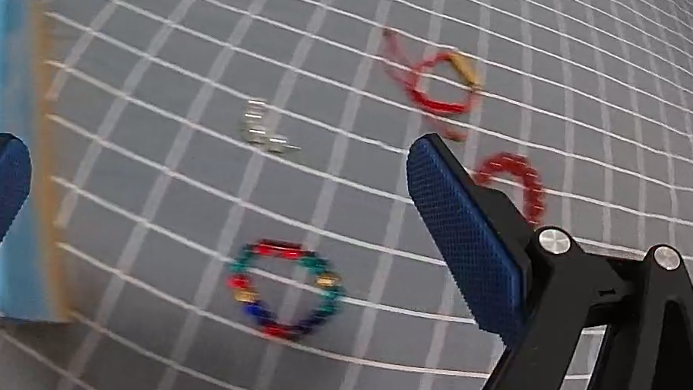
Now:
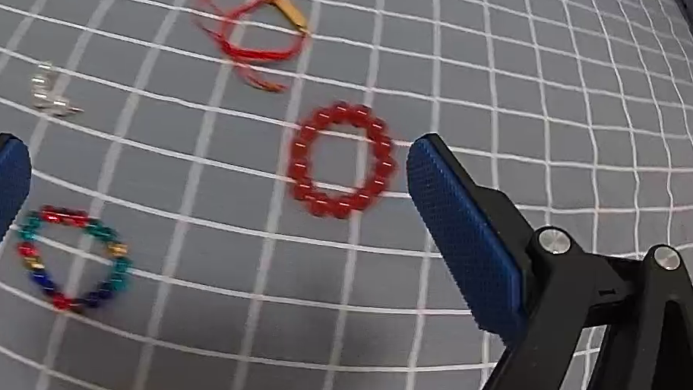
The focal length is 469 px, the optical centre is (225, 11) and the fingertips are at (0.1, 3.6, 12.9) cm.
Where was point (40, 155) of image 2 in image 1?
[257, 189]
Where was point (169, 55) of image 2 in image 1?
[369, 100]
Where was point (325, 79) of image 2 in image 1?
[492, 132]
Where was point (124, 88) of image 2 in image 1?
[333, 129]
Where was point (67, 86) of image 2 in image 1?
[278, 123]
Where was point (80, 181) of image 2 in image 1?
[295, 215]
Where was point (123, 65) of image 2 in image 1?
[329, 107]
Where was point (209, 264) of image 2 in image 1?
[409, 291]
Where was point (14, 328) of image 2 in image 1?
[225, 357]
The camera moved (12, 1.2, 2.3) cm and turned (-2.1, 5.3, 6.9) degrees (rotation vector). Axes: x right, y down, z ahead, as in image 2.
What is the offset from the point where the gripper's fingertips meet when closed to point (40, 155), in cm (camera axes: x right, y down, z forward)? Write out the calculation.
Same point in image 1: (257, 189)
Lens distortion: too large to triangulate
Estimated depth ≈ 26.3 cm
Right of the camera ≈ -11.4 cm
Down from the camera ≈ 8.9 cm
From the fingertips = (right, down, depth) − fingertips = (-11.4, 8.9, 26.3) − (0.1, 3.6, 12.9) = (-11.5, 5.3, 13.4) cm
Between the fingers? no
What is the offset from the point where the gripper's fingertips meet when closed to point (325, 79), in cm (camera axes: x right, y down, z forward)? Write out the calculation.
Same point in image 1: (492, 132)
Lens distortion: too large to triangulate
Estimated depth ≈ 31.3 cm
Right of the camera ≈ 6.9 cm
Down from the camera ≈ 4.7 cm
From the fingertips = (right, down, depth) − fingertips = (6.9, 4.7, 31.3) − (0.1, 3.6, 12.9) = (6.8, 1.1, 18.4) cm
Between the fingers? no
